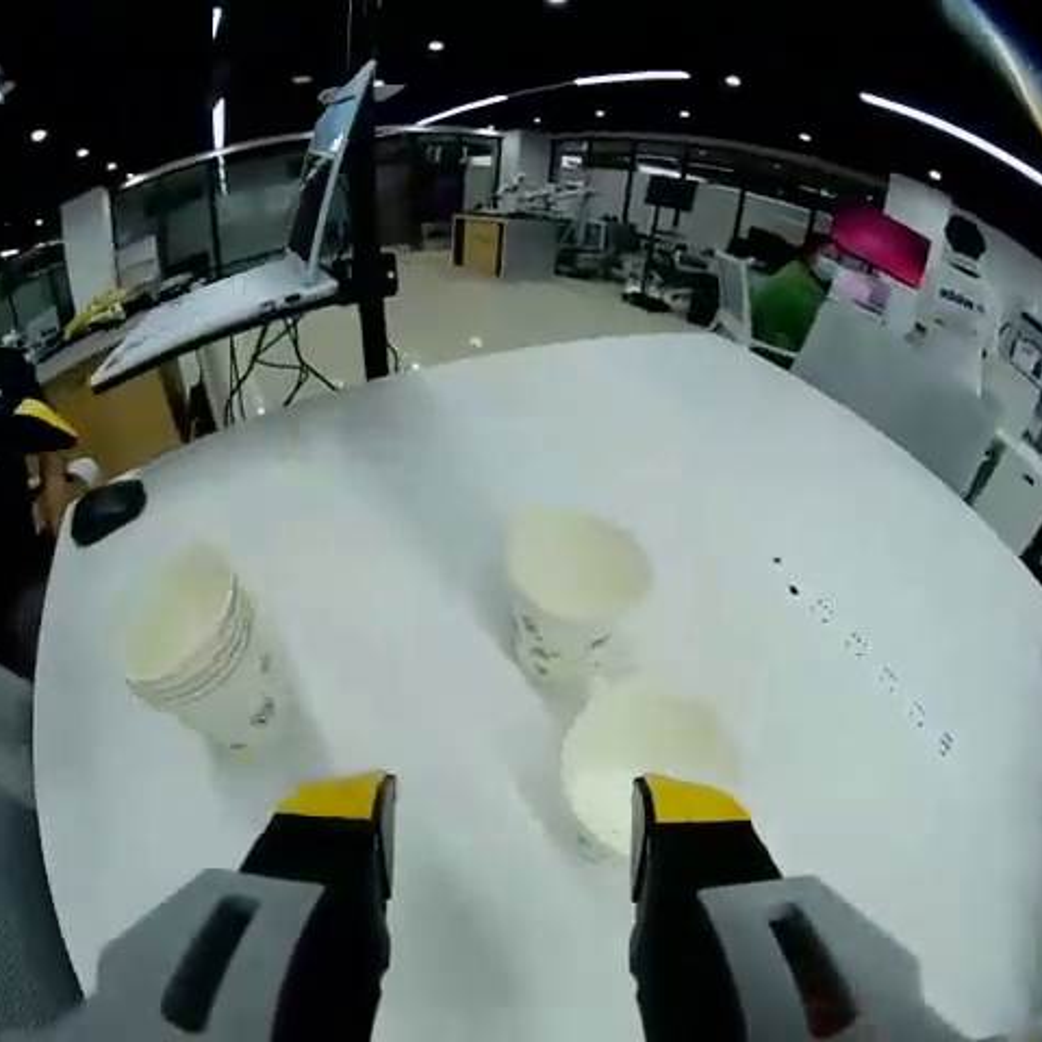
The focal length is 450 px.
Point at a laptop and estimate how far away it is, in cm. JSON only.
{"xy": [287, 283], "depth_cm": 38.7}
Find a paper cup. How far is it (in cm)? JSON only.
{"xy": [578, 569], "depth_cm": 22.1}
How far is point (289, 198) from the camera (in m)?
3.63
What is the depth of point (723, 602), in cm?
31.9
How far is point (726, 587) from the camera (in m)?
0.33
